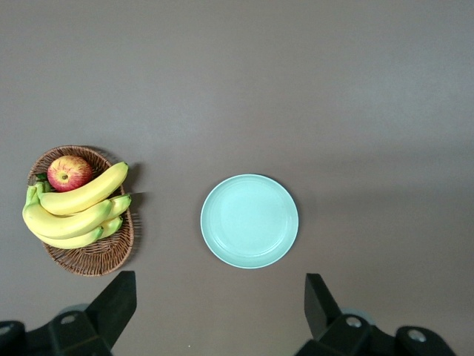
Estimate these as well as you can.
the brown wicker basket @ (89, 259) camera depth: 623 mm
est. distance the mint-green plate @ (249, 222) to the brown wicker basket @ (89, 259): 362 mm
the mint-green plate @ (249, 222) width, estimated: 201 mm
